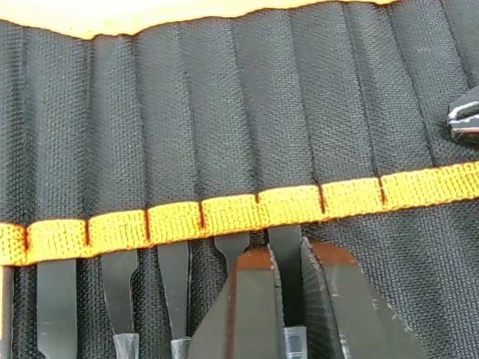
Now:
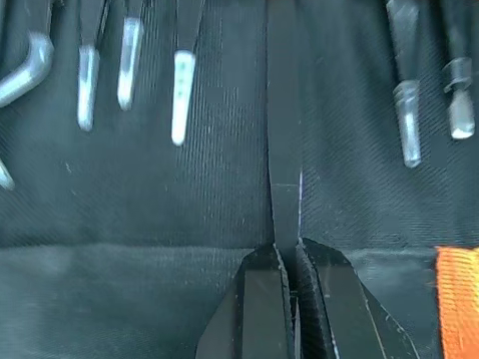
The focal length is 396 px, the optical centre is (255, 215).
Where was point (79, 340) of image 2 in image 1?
out of view
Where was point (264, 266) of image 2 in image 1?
on the gripper
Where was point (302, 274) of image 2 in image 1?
on the gripper
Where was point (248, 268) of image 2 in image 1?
on the gripper
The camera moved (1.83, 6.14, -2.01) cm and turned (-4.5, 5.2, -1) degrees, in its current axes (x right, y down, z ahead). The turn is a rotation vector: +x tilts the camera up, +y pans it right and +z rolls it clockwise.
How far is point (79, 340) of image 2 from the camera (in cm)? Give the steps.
Match in image 1: out of view, so can't triangulate
Estimated depth: about 9.7 cm
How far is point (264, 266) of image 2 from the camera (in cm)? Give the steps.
Match in image 1: it moves with the camera, so can't triangulate
Estimated depth: about 7.8 cm
